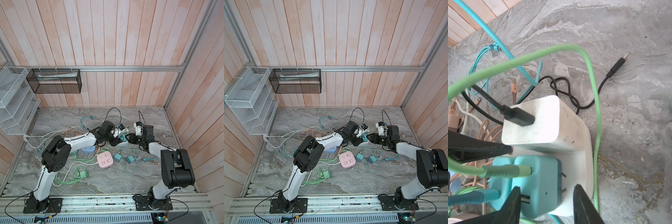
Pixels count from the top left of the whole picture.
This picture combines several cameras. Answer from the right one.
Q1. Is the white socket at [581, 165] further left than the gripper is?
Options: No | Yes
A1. No

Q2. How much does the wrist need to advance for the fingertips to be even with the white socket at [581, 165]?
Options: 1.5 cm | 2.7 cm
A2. 2.7 cm

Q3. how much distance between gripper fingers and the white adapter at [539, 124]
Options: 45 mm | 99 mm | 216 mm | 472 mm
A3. 45 mm

